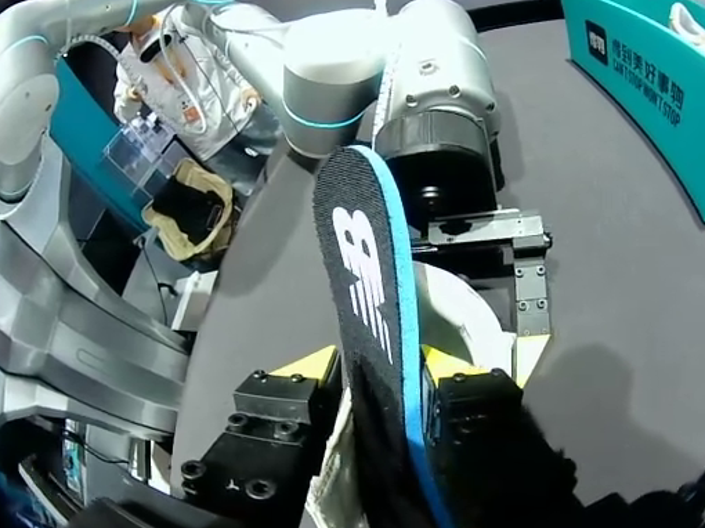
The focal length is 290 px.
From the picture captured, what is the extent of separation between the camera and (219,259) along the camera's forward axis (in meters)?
1.713

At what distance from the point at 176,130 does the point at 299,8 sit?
166.8 cm

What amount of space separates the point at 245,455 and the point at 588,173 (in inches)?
12.86

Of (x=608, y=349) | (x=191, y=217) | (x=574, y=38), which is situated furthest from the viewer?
(x=191, y=217)

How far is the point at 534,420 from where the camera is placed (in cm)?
14.8

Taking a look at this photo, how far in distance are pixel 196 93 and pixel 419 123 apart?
110.0 centimetres

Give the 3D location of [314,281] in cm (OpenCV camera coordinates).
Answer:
(-4.2, 1.9, 31.9)

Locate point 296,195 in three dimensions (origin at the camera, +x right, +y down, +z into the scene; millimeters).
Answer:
(-86, -103, 433)

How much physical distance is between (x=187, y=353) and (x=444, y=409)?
0.795m

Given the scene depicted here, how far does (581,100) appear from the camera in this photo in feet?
0.819

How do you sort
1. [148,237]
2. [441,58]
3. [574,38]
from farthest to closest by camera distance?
[148,237], [574,38], [441,58]

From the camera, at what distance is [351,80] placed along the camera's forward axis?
229 mm

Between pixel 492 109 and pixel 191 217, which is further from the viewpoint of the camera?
pixel 191 217

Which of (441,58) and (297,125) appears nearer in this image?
(441,58)

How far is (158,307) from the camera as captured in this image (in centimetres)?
90.1

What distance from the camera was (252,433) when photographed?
0.072 metres

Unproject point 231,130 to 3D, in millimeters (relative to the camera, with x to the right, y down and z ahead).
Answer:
(-496, -520, 1016)

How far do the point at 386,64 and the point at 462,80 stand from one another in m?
0.087

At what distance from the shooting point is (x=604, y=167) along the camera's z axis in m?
0.198

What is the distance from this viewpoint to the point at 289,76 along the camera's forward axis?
234 mm

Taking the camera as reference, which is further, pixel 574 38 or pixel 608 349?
pixel 574 38

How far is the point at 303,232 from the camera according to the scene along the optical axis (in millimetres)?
373

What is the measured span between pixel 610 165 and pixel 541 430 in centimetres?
25.6
